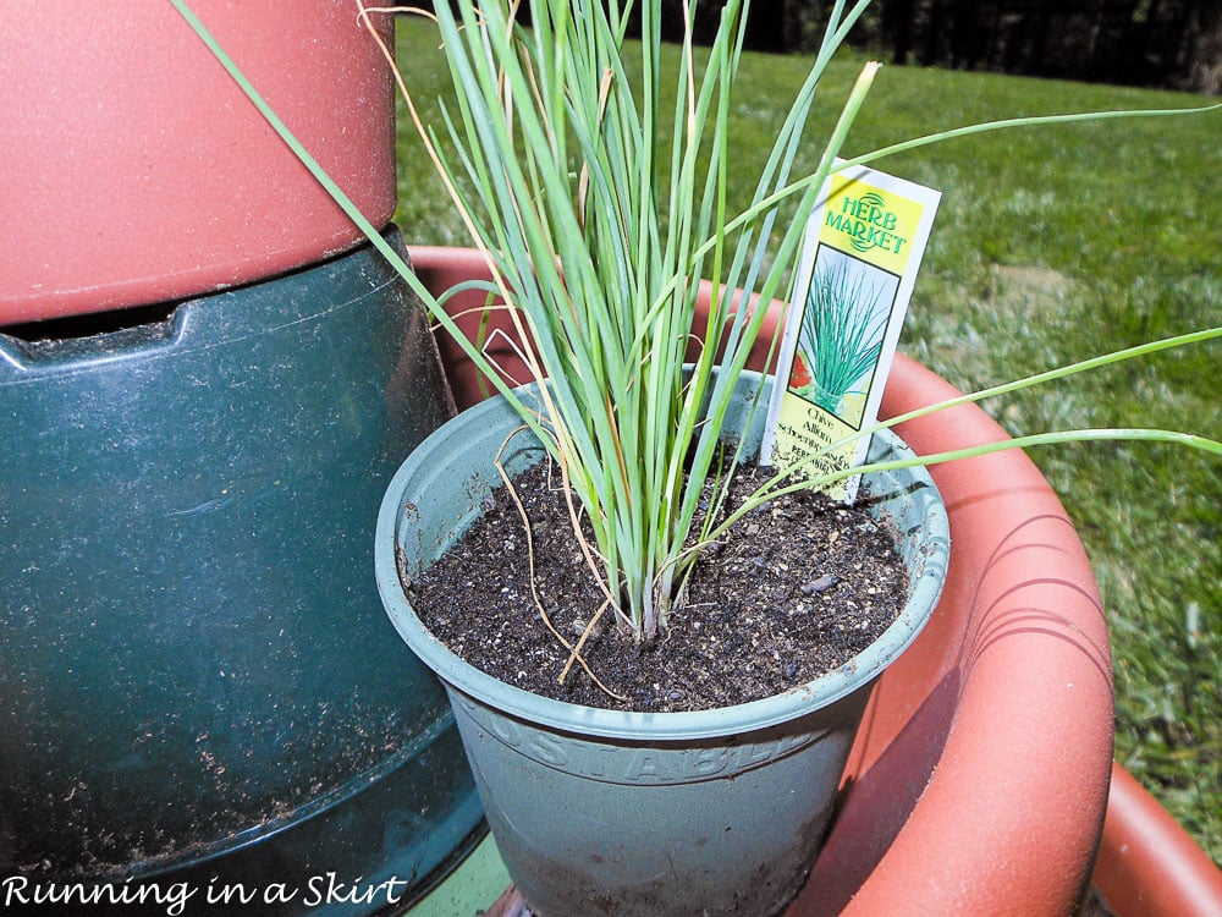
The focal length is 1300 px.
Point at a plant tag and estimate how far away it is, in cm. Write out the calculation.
Pixel: (846, 320)
Edge pixels: (804, 475), (885, 174)
Span in pixels = sqrt((885 - 804)^2 + (475 - 174)^2) = 312 px
Actual span: about 6.6 cm
Depth = focal length * actual span / span in pixels = 1300 * 6.6 / 312 = 27.5 cm
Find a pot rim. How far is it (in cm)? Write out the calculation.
Pixel: (653, 720)
Edge pixels: (384, 603), (912, 642)
Span in pixels = sqrt((912 - 384)^2 + (642 - 603)^2) = 529 px
Actual span: about 9.8 cm
Depth = focal length * actual span / span in pixels = 1300 * 9.8 / 529 = 24.1 cm
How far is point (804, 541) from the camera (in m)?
0.288
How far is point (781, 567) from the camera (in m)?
0.281
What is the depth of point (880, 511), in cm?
29.3
